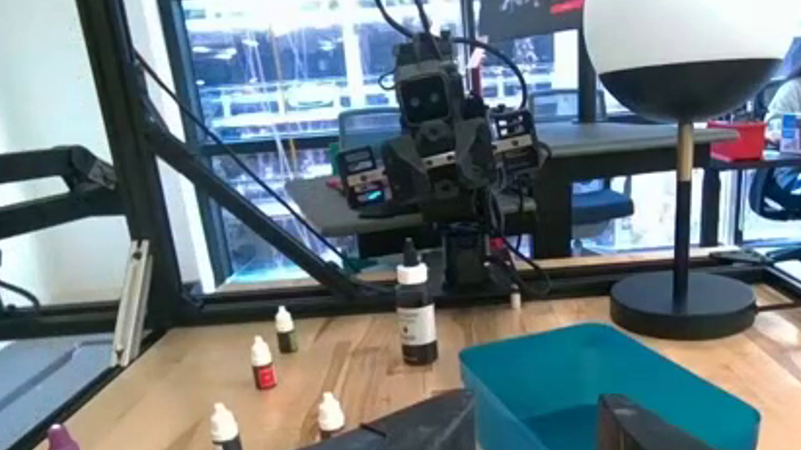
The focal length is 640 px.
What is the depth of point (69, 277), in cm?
329.8
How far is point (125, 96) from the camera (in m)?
0.666
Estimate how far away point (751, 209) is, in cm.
318.9
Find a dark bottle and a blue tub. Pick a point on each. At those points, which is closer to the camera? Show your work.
Dark bottle: pixel (418, 314), depth ≈ 59.0 cm
Blue tub: pixel (538, 376), depth ≈ 48.4 cm
Depths: 48.4 < 59.0
Answer: blue tub
